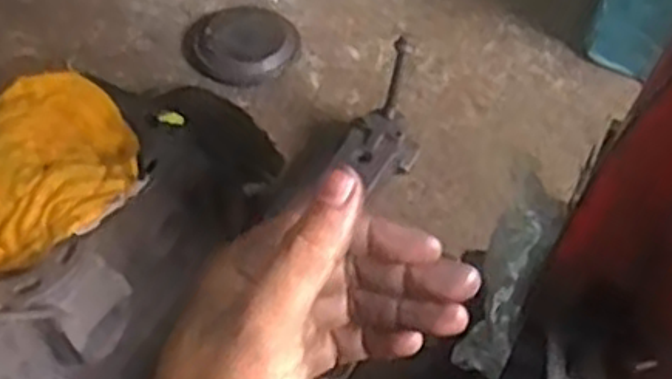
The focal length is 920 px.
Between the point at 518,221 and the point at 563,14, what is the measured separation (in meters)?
0.65

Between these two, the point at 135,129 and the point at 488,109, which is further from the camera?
the point at 488,109

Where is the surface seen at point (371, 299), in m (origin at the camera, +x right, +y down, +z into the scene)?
(0.014, 0.042, 0.354)

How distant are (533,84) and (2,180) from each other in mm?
681

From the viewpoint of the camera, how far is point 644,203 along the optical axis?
43.2cm

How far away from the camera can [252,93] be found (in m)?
1.08

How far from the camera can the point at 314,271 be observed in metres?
0.29

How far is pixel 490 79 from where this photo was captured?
1.13 metres

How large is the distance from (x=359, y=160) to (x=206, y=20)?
29.4cm

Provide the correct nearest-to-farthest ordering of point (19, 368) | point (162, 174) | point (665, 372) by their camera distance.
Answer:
point (665, 372), point (19, 368), point (162, 174)

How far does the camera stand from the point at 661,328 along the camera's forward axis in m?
0.46

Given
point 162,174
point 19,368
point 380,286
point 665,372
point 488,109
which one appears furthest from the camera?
point 488,109

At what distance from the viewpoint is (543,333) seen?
53.2cm

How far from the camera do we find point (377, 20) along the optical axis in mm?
1190

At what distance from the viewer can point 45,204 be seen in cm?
64.1

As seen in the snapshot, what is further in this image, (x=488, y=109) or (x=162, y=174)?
(x=488, y=109)

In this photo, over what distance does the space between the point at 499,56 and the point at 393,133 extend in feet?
0.77

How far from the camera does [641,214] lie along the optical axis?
438mm

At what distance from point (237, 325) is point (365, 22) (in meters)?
0.94

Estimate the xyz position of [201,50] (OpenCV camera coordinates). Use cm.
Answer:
(-16.3, -16.7, 112.1)

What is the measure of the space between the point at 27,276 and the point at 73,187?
74 millimetres

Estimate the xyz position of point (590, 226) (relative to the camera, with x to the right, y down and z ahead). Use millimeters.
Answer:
(127, 19, 463)

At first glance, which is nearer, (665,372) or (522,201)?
(665,372)
